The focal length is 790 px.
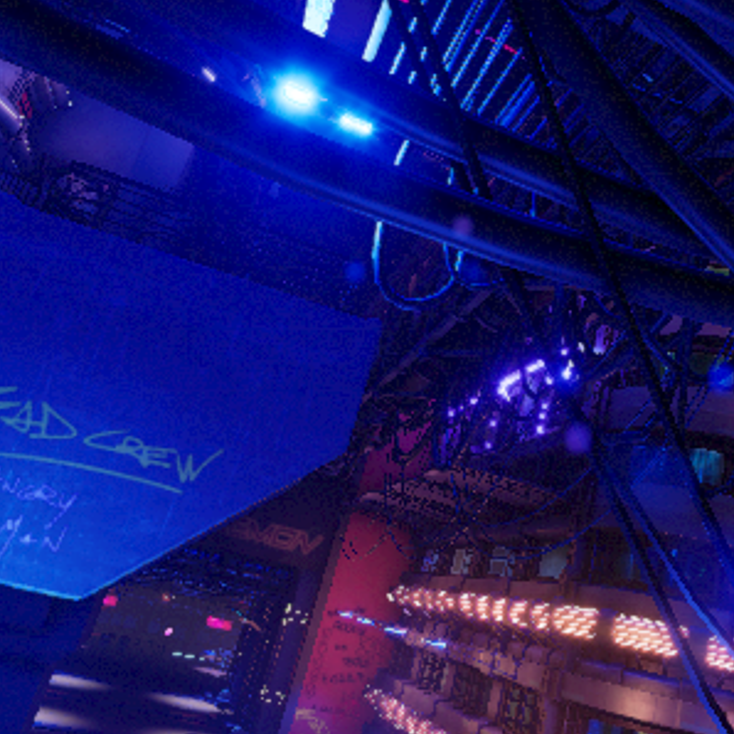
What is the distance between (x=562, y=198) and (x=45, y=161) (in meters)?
49.6

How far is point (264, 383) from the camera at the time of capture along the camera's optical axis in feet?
50.8

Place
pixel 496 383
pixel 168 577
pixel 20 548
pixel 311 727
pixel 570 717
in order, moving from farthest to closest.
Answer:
1. pixel 168 577
2. pixel 311 727
3. pixel 570 717
4. pixel 496 383
5. pixel 20 548

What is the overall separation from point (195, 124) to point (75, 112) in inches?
2046

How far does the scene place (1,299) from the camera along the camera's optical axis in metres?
14.9

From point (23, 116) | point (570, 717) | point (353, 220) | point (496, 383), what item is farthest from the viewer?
point (23, 116)

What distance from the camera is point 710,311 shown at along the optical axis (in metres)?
2.08

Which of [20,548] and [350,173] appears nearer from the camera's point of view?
[350,173]

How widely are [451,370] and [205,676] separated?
5982cm

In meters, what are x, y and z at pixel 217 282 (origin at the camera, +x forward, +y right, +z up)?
(15.74, -2.67, 1.67)

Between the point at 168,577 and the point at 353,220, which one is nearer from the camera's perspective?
the point at 353,220

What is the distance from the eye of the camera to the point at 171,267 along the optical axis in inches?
615

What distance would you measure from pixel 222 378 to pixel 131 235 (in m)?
36.8

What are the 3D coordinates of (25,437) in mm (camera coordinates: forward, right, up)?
(14546, -5468, -1098)

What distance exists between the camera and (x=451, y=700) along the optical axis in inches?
1234

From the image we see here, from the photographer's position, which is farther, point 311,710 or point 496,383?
point 311,710

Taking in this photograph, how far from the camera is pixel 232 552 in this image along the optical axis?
45374 mm

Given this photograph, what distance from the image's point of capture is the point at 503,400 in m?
33.6

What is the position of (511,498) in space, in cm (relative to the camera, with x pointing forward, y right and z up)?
(2716, 516, -451)

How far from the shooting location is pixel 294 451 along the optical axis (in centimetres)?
1533

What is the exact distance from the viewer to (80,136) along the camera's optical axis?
48870 millimetres

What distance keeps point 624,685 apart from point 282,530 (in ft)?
83.5

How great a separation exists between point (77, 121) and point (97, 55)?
51594 mm
